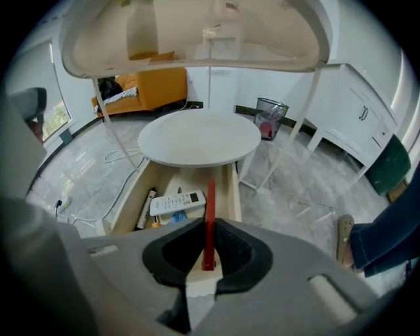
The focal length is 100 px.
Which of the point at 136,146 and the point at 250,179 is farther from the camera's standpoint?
the point at 136,146

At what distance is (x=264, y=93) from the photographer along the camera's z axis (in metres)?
0.86

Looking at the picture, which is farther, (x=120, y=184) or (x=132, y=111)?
(x=132, y=111)

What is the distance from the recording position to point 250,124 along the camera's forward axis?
37.2 centimetres

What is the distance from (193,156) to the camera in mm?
211

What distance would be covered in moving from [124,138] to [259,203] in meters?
1.08

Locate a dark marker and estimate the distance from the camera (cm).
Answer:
[146, 209], 21.0 cm

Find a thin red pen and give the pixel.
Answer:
(210,210)

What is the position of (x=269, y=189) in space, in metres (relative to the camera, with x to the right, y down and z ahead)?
(0.245, 0.096, 0.381)

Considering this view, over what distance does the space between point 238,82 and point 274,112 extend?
26.16 inches

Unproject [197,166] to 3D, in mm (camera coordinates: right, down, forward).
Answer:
(-29, -1, 198)

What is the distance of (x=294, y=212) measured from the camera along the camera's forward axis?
305 millimetres

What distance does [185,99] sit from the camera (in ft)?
3.93

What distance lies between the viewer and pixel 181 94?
3.417ft

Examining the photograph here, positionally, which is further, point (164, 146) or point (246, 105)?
point (246, 105)

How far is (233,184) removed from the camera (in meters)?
0.22

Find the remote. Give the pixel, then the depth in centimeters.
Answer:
(177, 202), 22.1 centimeters

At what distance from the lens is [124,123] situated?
3.203 ft

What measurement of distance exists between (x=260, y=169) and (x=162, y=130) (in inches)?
18.16

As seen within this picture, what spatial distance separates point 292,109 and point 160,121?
1.30m
